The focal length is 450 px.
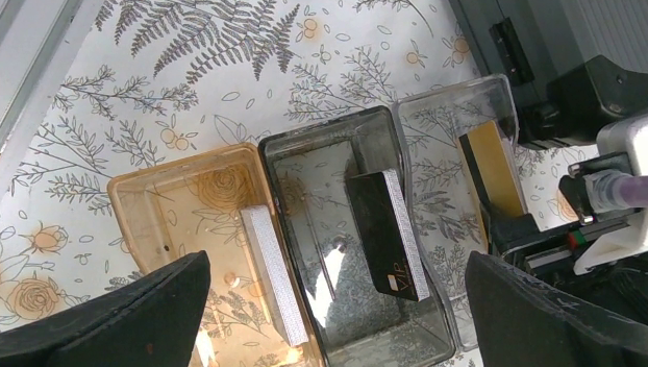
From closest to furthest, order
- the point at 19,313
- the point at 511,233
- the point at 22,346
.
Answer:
the point at 22,346 < the point at 511,233 < the point at 19,313

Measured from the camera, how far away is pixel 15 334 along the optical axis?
0.081 m

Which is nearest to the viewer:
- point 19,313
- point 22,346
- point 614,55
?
point 22,346

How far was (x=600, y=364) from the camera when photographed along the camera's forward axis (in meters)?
0.069

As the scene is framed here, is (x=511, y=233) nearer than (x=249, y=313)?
Yes

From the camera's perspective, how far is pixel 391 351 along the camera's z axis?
0.295 meters

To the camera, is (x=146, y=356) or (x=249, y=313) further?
(x=249, y=313)

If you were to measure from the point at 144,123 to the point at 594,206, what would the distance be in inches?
10.42

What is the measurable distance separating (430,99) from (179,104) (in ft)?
0.540

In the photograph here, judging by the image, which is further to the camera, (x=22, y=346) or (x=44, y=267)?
(x=44, y=267)

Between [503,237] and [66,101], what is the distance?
0.275m

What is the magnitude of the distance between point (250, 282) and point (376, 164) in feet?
0.392

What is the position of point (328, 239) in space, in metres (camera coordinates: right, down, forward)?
(0.004, 0.040, 0.321)

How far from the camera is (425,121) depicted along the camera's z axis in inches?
13.23

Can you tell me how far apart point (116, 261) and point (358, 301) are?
0.552 feet

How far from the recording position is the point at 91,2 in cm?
30.6

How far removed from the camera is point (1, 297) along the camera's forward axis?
0.935ft

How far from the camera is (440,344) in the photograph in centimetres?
27.4

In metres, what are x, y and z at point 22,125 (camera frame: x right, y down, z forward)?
(-0.196, -0.037, 0.302)

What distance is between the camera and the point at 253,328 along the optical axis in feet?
1.025

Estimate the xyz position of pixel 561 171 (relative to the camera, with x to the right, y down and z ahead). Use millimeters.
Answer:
(194, -10, 357)

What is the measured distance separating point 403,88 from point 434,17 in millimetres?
60

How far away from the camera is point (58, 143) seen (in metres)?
0.294
